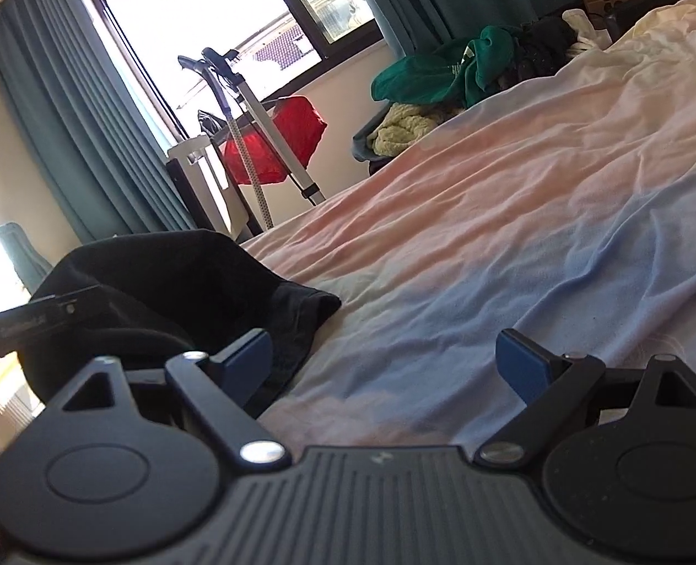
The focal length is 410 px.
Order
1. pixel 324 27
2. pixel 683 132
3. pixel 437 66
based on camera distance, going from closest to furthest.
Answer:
pixel 683 132
pixel 437 66
pixel 324 27

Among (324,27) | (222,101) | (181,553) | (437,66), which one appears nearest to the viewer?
(181,553)

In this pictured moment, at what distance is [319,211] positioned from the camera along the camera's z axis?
0.663 meters

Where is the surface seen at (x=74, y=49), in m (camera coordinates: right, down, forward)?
(-1.412, -1.093, 1.467)

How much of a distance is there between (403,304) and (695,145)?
1.063 feet

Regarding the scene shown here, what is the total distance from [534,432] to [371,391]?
0.240 metres

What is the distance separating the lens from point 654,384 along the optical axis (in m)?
0.066

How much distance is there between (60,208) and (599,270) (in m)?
2.444

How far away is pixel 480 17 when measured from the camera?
135.1 centimetres

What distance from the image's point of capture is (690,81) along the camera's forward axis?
0.330m

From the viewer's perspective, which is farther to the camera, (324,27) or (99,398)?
(324,27)

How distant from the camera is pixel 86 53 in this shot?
4.853 feet

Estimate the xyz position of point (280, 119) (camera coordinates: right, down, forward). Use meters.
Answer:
(-0.248, -0.570, 1.358)

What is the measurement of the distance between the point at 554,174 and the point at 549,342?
0.228 metres

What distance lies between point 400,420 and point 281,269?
355 millimetres

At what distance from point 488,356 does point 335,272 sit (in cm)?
27.2

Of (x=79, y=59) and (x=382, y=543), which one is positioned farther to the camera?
(x=79, y=59)

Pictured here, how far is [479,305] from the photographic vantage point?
30.3cm

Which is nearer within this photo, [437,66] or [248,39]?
[437,66]

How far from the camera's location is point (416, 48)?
1431 mm

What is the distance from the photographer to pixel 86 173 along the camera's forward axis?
1.796 m

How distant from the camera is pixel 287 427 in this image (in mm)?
317

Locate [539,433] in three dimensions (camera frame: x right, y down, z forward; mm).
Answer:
(32, 27, 63)
